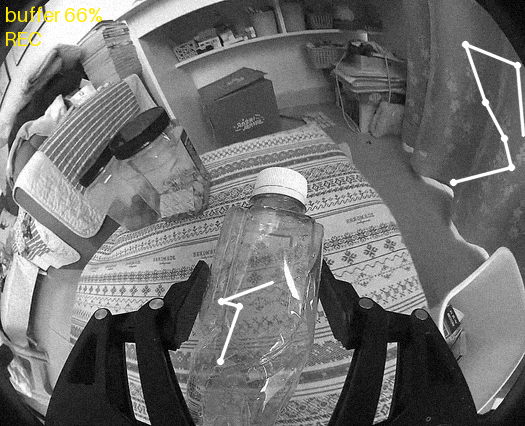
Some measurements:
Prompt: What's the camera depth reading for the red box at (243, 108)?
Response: 64.5 cm

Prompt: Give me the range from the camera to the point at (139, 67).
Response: 65.2 cm

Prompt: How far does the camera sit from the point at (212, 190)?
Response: 33.5 cm

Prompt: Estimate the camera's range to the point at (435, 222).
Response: 44.4 cm

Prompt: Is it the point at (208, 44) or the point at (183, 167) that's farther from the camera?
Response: The point at (208, 44)

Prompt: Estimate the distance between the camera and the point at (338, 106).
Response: 90.9 cm

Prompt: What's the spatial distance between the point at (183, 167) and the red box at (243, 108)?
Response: 49.2 cm

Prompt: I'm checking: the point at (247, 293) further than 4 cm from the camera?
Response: Yes

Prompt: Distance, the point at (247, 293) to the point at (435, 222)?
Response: 63.5 cm

